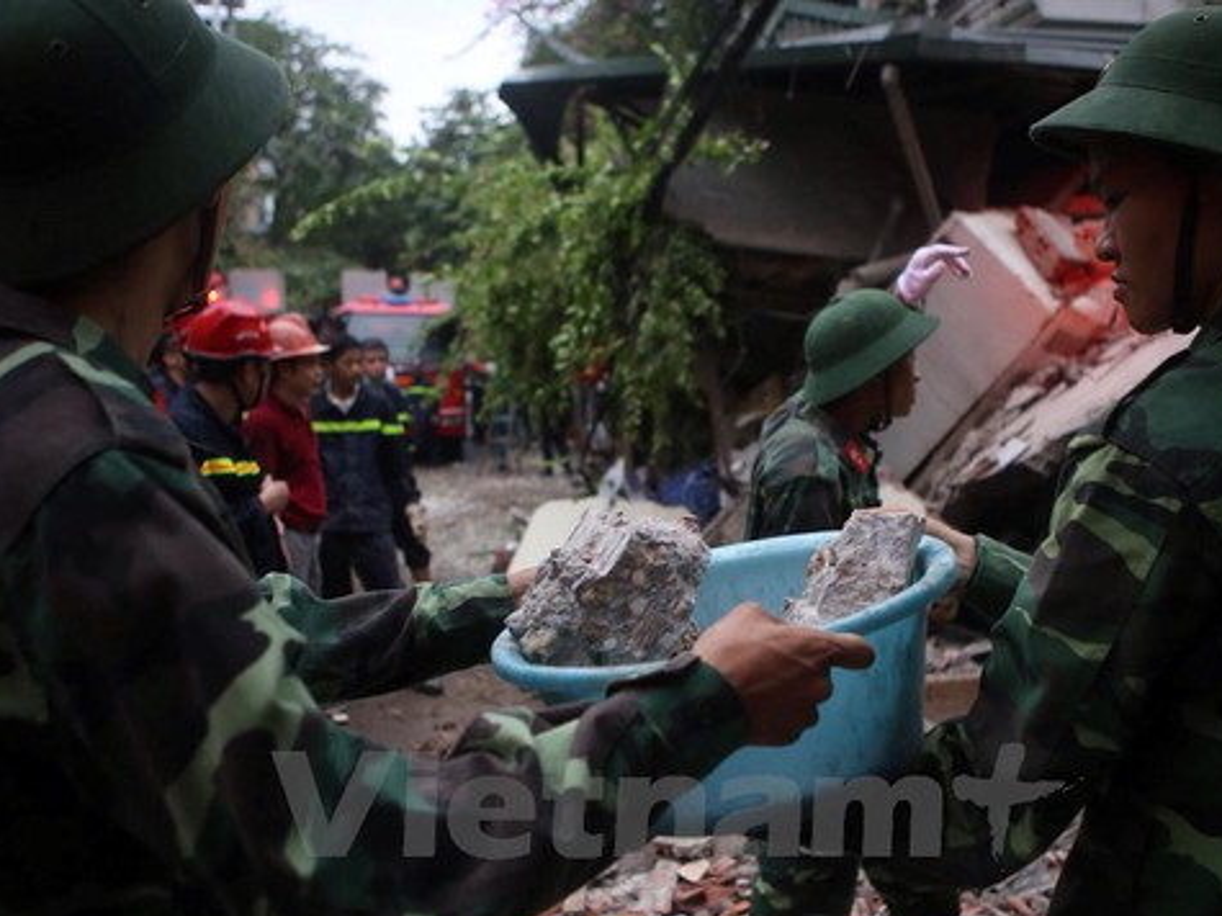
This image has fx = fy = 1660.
camera depth of the broken concrete block at pixel (x=613, y=593)	190 cm.
the spot at (x=207, y=81) depth value	164 cm.
camera depth of the spot at (x=1058, y=657)	176 cm.
